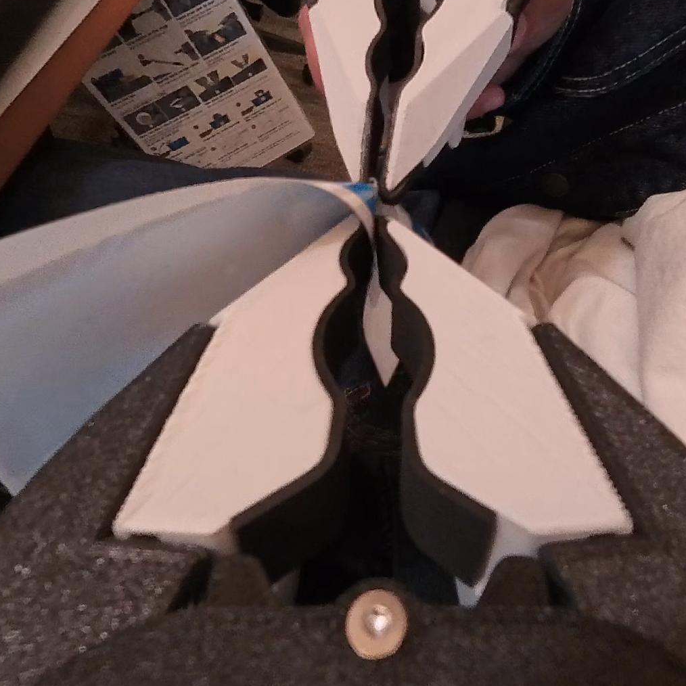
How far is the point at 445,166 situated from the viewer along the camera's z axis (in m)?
0.333

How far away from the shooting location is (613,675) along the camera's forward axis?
2.00 inches

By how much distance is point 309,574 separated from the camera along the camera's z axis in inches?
8.62

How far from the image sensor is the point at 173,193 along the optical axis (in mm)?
96

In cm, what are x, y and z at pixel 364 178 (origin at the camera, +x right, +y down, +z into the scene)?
(0.7, -4.6, 14.2)

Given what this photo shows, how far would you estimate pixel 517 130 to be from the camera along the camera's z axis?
28.5cm

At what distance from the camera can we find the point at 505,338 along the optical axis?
0.090 meters

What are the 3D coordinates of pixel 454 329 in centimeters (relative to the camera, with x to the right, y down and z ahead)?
(2.0, -0.3, 9.3)

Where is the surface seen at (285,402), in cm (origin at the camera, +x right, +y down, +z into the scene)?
(-0.8, 0.8, 8.2)

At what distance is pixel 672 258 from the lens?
186 millimetres

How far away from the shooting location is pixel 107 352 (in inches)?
4.59

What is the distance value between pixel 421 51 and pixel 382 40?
0.013m

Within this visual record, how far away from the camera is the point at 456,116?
14.6cm
